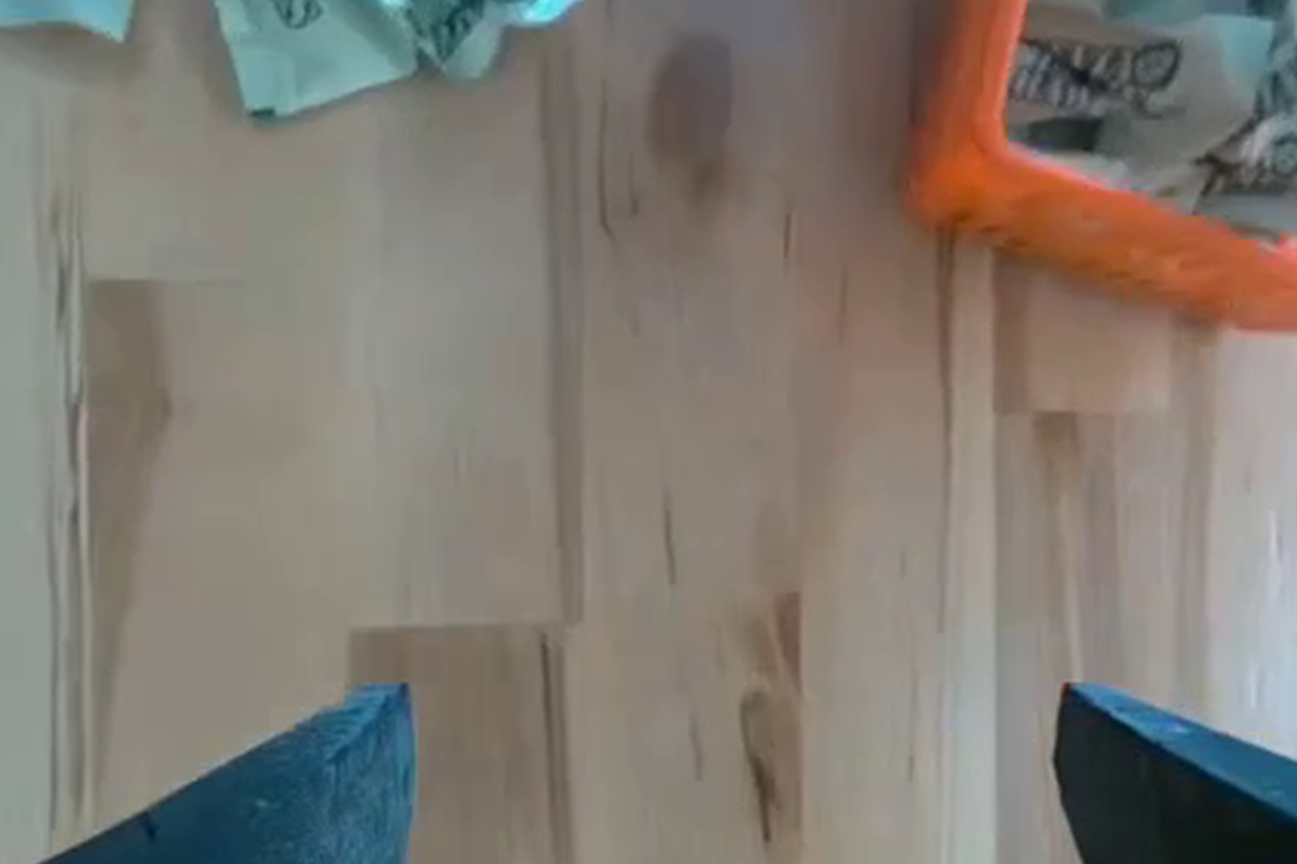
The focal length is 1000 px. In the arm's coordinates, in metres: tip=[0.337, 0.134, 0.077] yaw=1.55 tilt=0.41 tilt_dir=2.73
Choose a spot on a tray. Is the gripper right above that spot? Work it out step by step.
Tray: at (1194, 256)
Spot straight below the gripper: (631, 654)
Gap right in the picture ≈ 0.094 m
Gap up in the picture ≈ 0.072 m
Picture right, in the arm's axes = (cos(yaw), sin(yaw)) = (cos(1.55), sin(1.55)) = (0.021, 1.000)
Picture up, in the arm's axes = (-sin(yaw), cos(yaw)) = (-1.000, 0.021)
Move = gap right × picture right + gap up × picture up = 0.094 × (0.021, 1.000) + 0.072 × (-1.000, 0.021) = (-0.070, 0.096) m
Target = tip + move = (0.337, 0.134) + (-0.070, 0.096) = (0.267, 0.230) m
Distance to move = √((-0.070)² + 0.096²) = 0.119 m
Lined up (within 0.02 m)? 0.119 ≥ 0.02, so no
